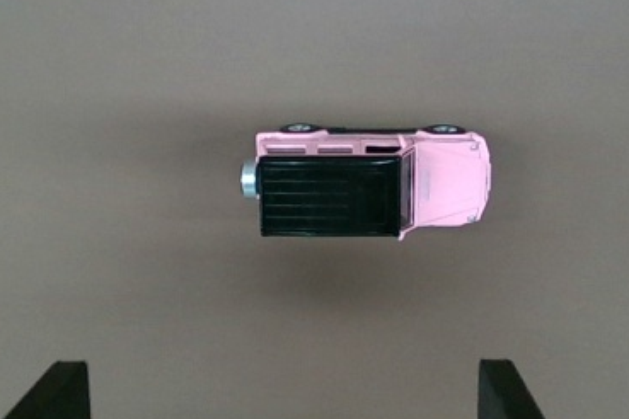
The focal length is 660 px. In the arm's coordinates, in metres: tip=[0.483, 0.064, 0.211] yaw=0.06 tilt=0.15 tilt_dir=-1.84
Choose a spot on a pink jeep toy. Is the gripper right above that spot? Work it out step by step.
Pink jeep toy: at (369, 181)
Where the gripper would land: (323, 168)
Error right in the image ≈ 0.023 m
Error up in the image ≈ -0.007 m
Image right, in the arm's axes = (cos(yaw), sin(yaw)) = (cos(0.06), sin(0.06)) = (0.998, 0.060)
Image up, in the arm's axes = (-sin(yaw), cos(yaw)) = (-0.060, 0.998)
Move = error right · image right + error up · image up = 0.023 · (0.998, 0.060) + (-0.007) · (-0.060, 0.998) = (0.023, -0.006) m
Goal = tip + move = (0.483, 0.064) + (0.023, -0.006) = (0.506, 0.058) m
Length of the move = √(0.023² + (-0.006)²) = 0.024 m
Lined up (within 0.02 m)? 0.024 ≥ 0.02, so no
